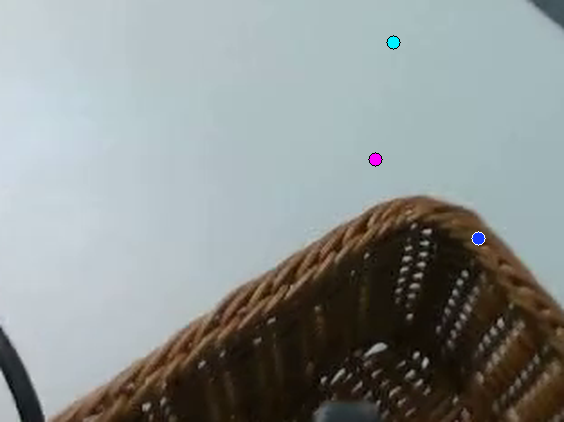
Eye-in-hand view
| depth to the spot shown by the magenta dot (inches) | 25.7 |
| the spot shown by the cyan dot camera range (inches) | 27.7 |
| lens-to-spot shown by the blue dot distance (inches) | 19.2 |
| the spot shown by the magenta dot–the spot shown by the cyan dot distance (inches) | 3.7 |
